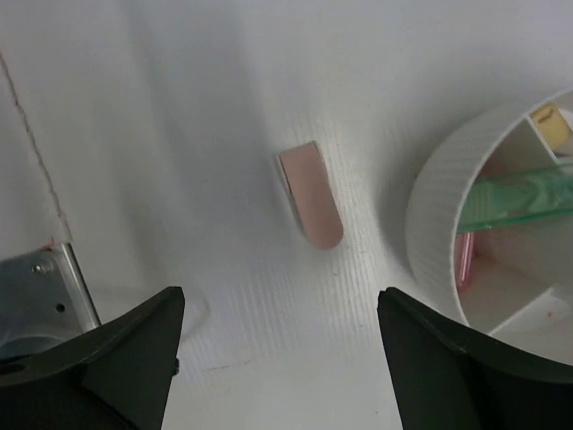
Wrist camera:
Question: distance from the pale pink eraser block seen at (302, 163) to the round white divided bowl seen at (512, 284), in inches? Reply in plain English.
Answer: roughly 5.1 inches

Question: How wide does the hand have to open to take the pale pink eraser block, in inches? Reply in plain English.
Answer: I'd put it at 0.9 inches.

Question: Which of the pale pink eraser block and the round white divided bowl seen at (512, 284) is the camera farther from? Reply in plain English.
Answer: The more distant is the pale pink eraser block.

Question: The pale pink eraser block — how long is it, in inches? Reply in plain English.
Answer: About 2.5 inches.

